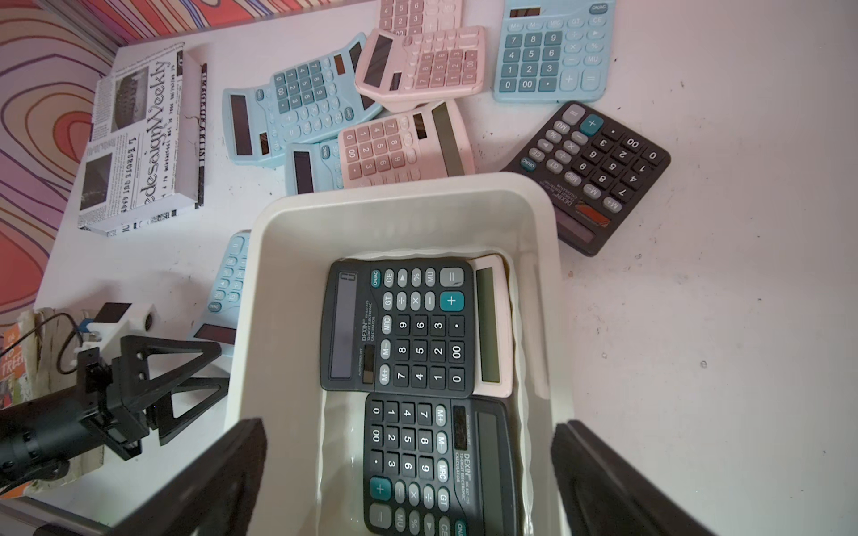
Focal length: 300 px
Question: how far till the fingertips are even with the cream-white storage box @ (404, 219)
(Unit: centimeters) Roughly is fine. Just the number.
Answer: 17

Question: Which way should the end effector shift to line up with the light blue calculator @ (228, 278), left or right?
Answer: left

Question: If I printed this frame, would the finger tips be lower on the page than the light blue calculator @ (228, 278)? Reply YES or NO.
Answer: YES

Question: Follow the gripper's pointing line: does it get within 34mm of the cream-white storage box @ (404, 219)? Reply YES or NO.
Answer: YES

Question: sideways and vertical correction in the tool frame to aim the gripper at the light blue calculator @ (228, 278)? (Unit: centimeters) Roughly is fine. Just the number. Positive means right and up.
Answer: [-24, -10]

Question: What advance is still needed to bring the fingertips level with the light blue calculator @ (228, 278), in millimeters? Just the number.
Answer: 272

